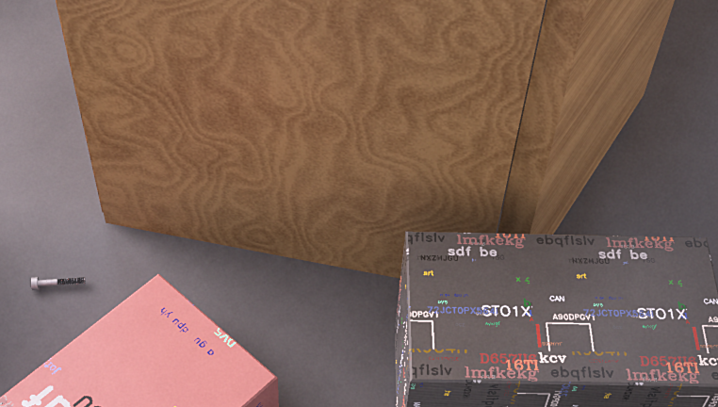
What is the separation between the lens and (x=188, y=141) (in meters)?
0.508

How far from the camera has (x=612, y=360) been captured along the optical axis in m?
0.447

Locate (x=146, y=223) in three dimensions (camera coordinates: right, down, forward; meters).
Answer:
(-0.098, 0.009, 0.563)

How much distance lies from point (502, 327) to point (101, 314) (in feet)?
0.617

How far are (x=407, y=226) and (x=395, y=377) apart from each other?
0.214 ft

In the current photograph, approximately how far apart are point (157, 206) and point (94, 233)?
0.037 m

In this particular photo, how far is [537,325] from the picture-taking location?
0.455 meters

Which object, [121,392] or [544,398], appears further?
[121,392]

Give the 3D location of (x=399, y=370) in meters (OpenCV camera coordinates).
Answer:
(0.017, 0.069, 0.502)

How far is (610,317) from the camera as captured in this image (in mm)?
458

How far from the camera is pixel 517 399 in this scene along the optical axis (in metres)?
0.450

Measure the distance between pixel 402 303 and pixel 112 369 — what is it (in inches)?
4.70

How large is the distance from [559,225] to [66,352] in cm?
23.5

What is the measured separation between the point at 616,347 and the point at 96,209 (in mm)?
256

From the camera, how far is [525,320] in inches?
17.94

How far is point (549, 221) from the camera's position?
545 mm

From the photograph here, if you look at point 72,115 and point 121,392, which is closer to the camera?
point 121,392

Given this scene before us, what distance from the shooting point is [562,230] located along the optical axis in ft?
1.889

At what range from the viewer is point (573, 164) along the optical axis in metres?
0.531

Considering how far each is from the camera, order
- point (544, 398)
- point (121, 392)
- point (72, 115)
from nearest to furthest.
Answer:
point (544, 398), point (121, 392), point (72, 115)

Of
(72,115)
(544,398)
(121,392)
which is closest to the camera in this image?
(544,398)

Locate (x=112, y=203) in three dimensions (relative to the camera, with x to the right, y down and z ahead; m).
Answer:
(-0.112, 0.000, 0.556)
